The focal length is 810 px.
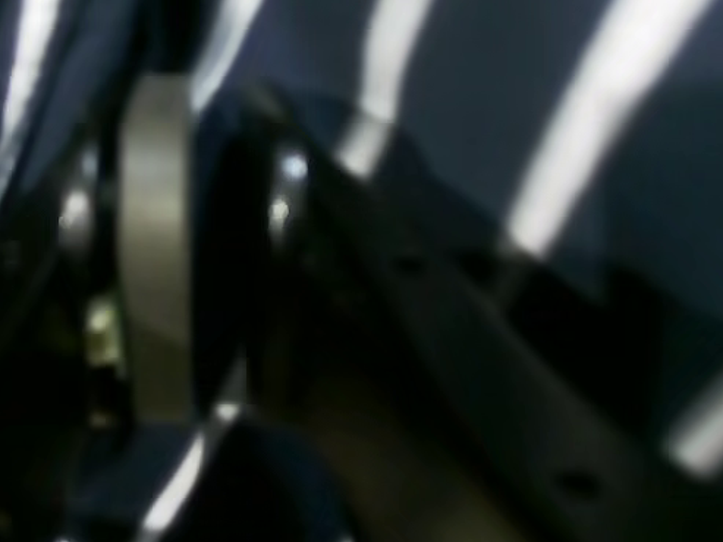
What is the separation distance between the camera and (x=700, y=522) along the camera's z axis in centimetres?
6.0

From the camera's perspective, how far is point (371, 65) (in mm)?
141

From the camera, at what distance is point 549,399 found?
6.9 centimetres

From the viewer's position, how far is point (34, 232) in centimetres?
8.2

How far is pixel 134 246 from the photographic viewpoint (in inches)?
3.65

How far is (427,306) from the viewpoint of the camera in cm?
7.7

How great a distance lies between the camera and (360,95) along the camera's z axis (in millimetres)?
142

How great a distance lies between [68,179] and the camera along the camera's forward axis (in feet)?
0.289

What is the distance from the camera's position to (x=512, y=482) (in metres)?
0.061
